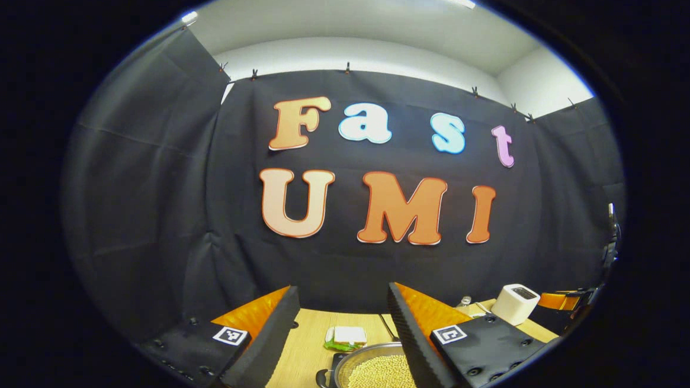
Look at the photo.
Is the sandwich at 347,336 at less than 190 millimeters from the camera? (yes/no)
No.
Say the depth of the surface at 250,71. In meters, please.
0.884 meters.
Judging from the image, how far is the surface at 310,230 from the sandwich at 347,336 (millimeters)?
476 millimeters.
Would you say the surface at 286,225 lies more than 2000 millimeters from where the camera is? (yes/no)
No.
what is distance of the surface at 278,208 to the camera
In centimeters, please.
73.6 centimeters.
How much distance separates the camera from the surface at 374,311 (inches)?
26.8 inches.
